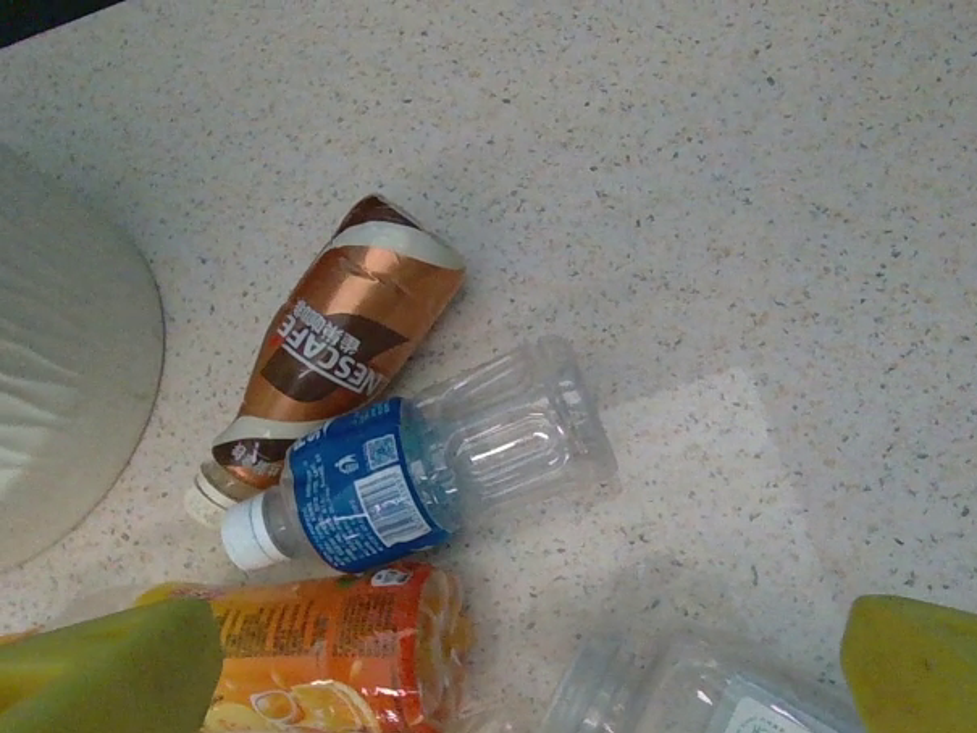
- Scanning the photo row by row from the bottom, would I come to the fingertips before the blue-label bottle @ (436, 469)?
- Yes.
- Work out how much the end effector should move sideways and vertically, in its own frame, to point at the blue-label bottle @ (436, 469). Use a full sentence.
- The in-plane displacement from the gripper axis to the blue-label bottle @ (436, 469) amounts to 3.2 cm left and 5.6 cm down.
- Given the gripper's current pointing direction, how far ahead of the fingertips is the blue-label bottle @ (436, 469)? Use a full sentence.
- The axial distance from the jaws to the blue-label bottle @ (436, 469) is 12.9 cm.
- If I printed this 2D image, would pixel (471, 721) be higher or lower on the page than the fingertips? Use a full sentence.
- In the 2D image, pixel (471, 721) appears lower than the fingertips.
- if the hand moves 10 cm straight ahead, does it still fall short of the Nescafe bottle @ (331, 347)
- Yes
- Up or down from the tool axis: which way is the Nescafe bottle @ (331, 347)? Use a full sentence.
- In the gripper's frame, the vertical direction toward the Nescafe bottle @ (331, 347) is down.
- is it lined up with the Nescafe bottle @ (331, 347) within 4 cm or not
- No
